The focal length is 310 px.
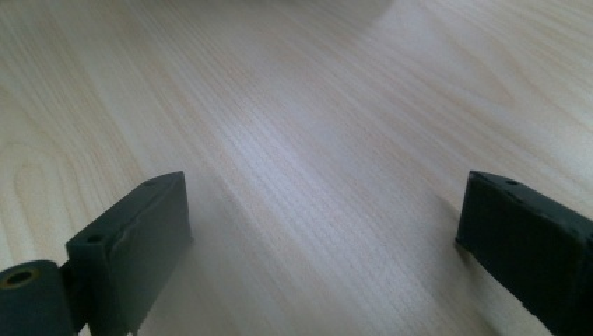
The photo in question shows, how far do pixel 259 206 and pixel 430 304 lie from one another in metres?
0.061

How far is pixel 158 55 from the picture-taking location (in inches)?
5.48

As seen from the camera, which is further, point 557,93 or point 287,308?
point 557,93

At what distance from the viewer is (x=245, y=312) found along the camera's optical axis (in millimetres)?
90

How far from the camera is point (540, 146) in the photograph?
0.115m

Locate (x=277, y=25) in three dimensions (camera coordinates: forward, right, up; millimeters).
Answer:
(147, -9, 69)

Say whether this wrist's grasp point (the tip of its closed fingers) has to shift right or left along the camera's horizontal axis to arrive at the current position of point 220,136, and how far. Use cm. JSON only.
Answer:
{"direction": "left", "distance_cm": 3.8}

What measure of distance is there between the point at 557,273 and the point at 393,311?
4.3 centimetres

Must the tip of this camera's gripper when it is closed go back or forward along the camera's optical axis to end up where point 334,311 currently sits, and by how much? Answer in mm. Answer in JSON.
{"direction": "back", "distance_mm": 23}

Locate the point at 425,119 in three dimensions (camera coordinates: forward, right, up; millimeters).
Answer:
(121, 52, 19)

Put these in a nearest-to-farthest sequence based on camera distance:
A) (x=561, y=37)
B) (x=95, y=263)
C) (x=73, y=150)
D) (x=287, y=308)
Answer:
(x=95, y=263) < (x=287, y=308) < (x=73, y=150) < (x=561, y=37)

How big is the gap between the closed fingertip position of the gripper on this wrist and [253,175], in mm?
24

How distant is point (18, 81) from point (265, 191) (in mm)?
123

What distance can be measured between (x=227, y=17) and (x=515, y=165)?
142 millimetres

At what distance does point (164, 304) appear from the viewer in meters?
0.091

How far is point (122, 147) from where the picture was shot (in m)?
0.116

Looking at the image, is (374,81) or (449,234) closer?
(449,234)

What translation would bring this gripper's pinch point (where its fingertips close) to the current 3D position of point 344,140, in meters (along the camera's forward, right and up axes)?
(0.005, 0.010, 0.017)

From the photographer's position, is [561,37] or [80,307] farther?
[561,37]

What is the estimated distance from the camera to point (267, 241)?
99 mm

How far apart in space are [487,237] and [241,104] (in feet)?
0.318

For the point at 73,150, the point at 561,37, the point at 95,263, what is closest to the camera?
the point at 95,263

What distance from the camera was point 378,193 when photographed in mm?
107

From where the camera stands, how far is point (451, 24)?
0.147 metres

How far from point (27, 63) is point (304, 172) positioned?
0.138 metres

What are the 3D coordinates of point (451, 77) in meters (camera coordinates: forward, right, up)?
(0.131, 0.067, 0.039)

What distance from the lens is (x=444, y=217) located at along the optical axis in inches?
4.03
